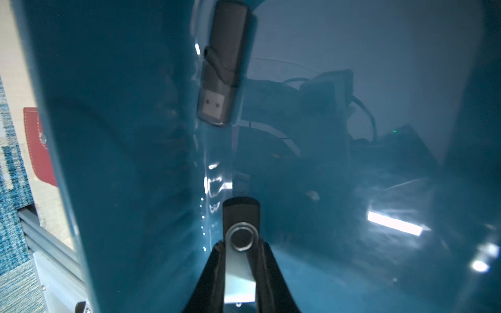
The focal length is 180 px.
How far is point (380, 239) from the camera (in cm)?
8.0
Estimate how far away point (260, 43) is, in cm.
7.9
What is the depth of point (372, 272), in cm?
8.5
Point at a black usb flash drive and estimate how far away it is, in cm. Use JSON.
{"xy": [223, 52], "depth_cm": 8.0}
